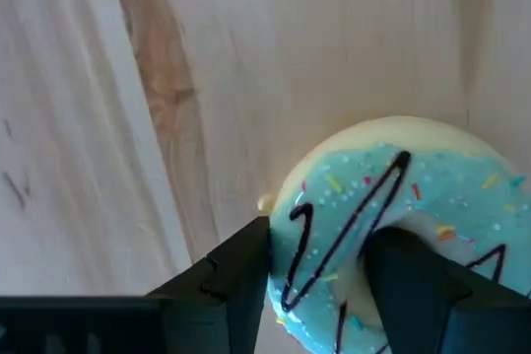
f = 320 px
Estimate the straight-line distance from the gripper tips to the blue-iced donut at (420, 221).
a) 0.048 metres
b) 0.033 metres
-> b)
